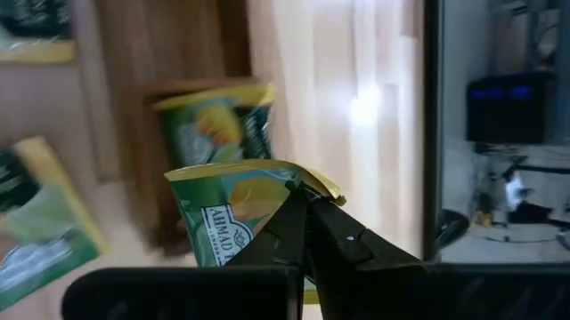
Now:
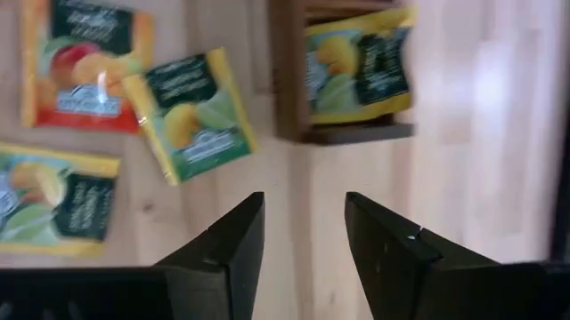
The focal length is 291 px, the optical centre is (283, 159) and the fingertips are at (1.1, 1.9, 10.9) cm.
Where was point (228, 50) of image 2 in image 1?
[50, 138]
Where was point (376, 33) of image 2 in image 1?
[246, 105]
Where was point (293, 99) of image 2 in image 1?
[139, 187]
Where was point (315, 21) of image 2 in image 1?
[167, 95]
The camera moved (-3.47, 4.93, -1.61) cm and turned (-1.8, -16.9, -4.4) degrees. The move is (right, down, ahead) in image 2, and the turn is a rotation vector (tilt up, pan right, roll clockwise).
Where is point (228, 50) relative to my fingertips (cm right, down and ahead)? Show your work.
In image 1: (50, 138)
Lens distortion: small
With the camera's turn undone = (50, 138) rotated by (1.8, 16.9, 4.4) degrees = (168, 121)
Shift in y = 121 - 50 = 71 px
Pixels from centre = 121 - 159 = -38 px
Depth = (focal length · move down - pixels from centre · move ahead) / shift = (291 · 4.93 - (-38) · (-1.61)) / 71 = (1434.63 - 61.18) / 71 = 1373.45 / 71 = 19.3 cm
Right of the camera = (x - centre x) · depth / focal length = (228 - 283) · 19.3 / 291 = -3.6 cm
Down from the camera = (y - centre y) · depth / focal length = (50 - 159) · 19.3 / 291 = -7.2 cm
Offset = (right, down, depth) - fingertips = (-3.6, -7.2, 19.3) - (1.1, 1.9, 10.9) = (-4.7, -9.1, 8.4) cm
Between the fingers? no
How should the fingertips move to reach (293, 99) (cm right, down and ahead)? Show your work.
In image 1: (139, 187)
Lens distortion: small
With the camera's turn undone = (139, 187) rotated by (1.8, 16.9, 4.4) degrees = (234, 169)
Shift in y = 169 - 99 = 70 px
Pixels from centre = 169 - 159 = 10 px
Depth = (focal length · move down - pixels from centre · move ahead) / shift = (291 · 4.93 - 10 · (-1.61)) / 70 = (1434.63 - (-16.1)) / 70 = 1450.73 / 70 = 20.7 cm
Right of the camera = (x - centre x) · depth / focal length = (293 - 283) · 20.7 / 291 = 0.7 cm
Down from the camera = (y - centre y) · depth / focal length = (99 - 159) · 20.7 / 291 = -4.3 cm
Offset = (right, down, depth) - fingertips = (0.7, -4.3, 20.7) - (1.1, 1.9, 10.9) = (-0.4, -6.2, 9.8) cm
Between the fingers? no
